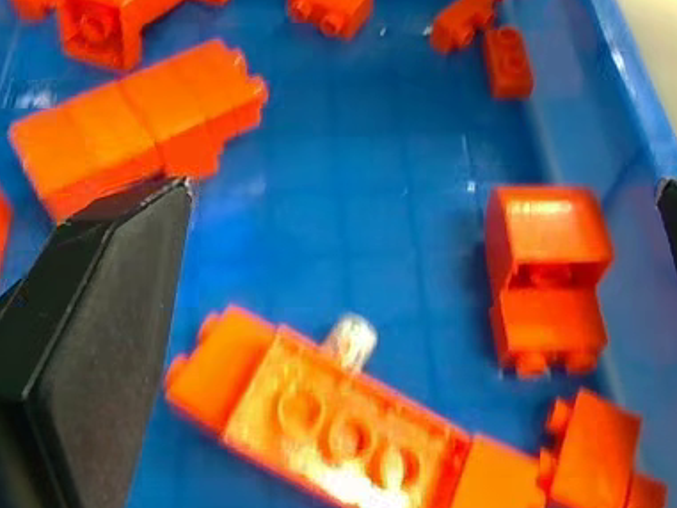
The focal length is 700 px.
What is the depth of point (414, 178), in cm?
24.3
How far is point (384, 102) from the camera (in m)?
0.264
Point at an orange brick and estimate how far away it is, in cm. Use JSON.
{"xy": [334, 421], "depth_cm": 16.8}
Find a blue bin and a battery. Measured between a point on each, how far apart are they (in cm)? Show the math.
Blue bin: at (610, 77), depth ≈ 20.7 cm
Battery: at (352, 341), depth ≈ 19.2 cm
Difference in the image plane ≈ 10.6 cm
Depth difference = 20.7 - 19.2 = 1.5 cm
Total distance = sqrt(difference in the image plane^2 + depth difference^2) = sqrt(10.6^2 + 1.5^2) = 10.7 cm
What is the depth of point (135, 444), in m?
0.078
